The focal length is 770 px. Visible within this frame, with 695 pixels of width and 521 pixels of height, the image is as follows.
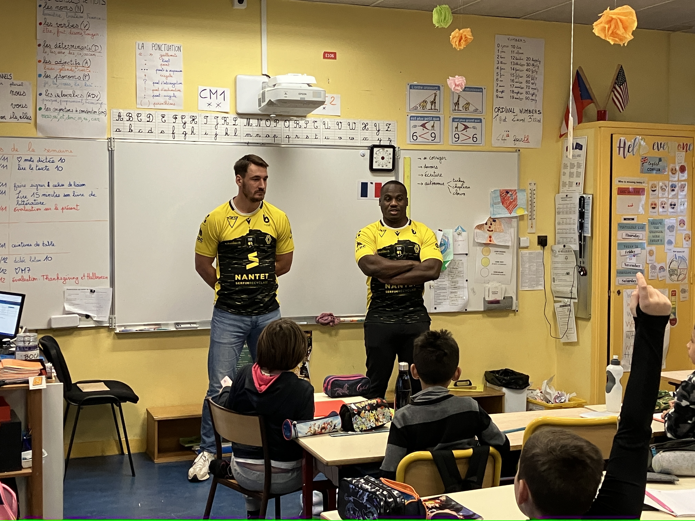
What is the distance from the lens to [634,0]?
548 cm

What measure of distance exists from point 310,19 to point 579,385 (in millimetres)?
3389

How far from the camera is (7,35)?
4.70 m

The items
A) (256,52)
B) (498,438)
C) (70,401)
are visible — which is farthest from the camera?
(256,52)

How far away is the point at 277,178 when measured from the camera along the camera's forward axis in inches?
209

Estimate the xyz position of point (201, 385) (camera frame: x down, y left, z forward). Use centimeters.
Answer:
(84, 99, 522)

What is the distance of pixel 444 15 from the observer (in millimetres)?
3846

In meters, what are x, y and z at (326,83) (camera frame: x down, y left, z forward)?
(-1.25, 0.15, 5.45)

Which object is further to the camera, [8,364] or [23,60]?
[23,60]

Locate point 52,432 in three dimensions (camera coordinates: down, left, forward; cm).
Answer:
(81, 139, 365)

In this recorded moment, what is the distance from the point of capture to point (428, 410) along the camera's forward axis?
2609 mm

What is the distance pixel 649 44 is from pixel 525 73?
1193 millimetres

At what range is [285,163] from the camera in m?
5.33

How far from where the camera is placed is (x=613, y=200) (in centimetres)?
580

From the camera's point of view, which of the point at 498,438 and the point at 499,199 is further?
the point at 499,199

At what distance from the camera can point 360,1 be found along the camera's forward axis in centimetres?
539

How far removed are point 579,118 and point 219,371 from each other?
345 centimetres

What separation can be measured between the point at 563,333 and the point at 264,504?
3.65 metres

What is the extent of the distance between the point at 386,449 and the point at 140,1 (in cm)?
358

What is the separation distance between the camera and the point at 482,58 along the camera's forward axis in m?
5.84

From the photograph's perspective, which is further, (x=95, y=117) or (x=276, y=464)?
(x=95, y=117)

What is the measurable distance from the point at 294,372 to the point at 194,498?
1.36 m

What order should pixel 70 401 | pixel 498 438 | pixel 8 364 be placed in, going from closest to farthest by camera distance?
pixel 498 438 → pixel 8 364 → pixel 70 401
